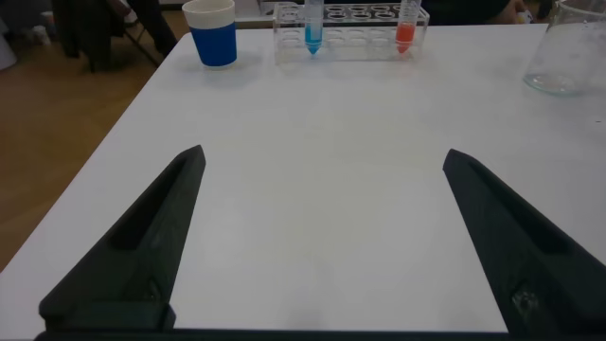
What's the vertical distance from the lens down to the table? approx. 22.7 cm
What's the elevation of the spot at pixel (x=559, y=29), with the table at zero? approx. 8.3 cm
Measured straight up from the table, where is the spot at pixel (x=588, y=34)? approx. 8.3 cm
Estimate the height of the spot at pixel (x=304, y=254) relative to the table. approx. 0.0 cm
